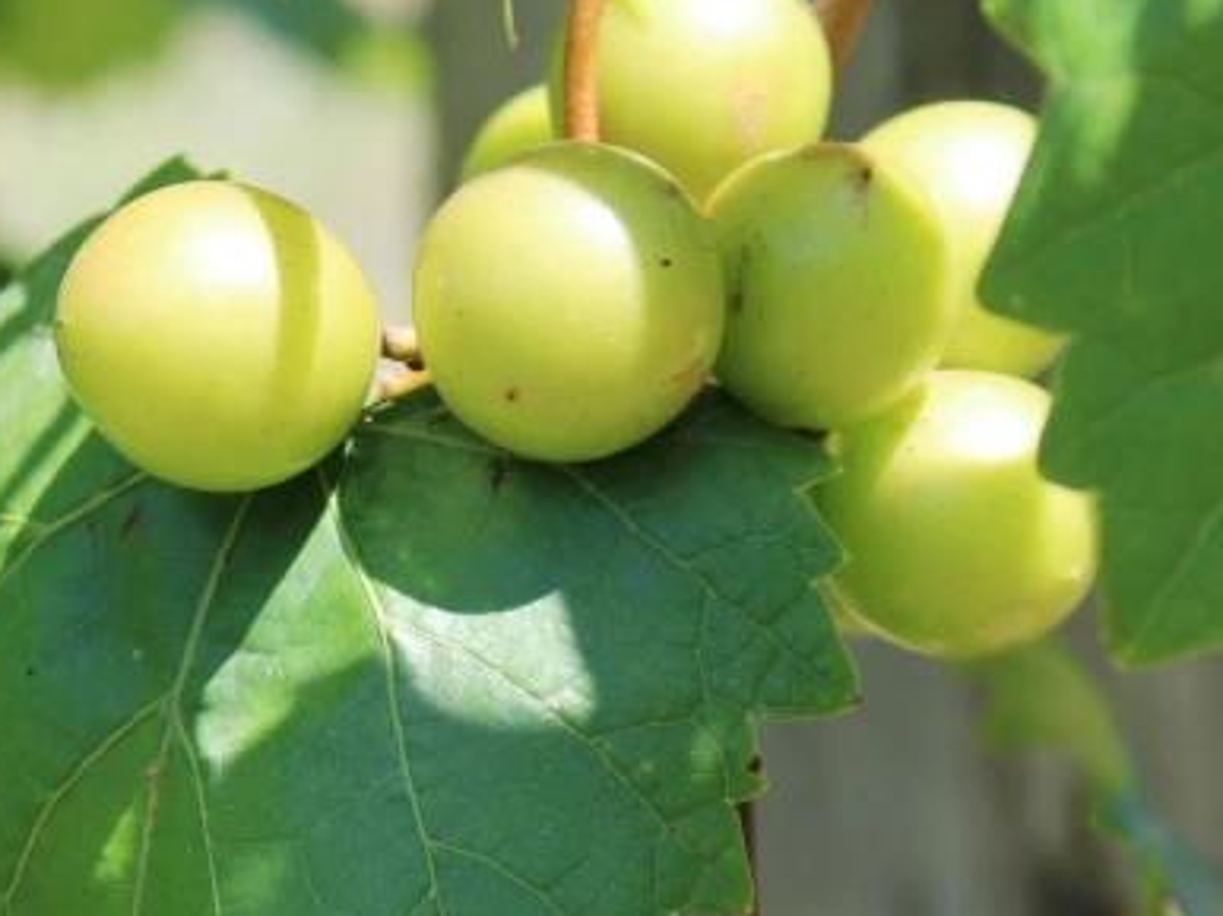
width of the green grape at pixel (217, 334): 22 millimetres
the green grape at pixel (217, 334) depth value: 275 millimetres
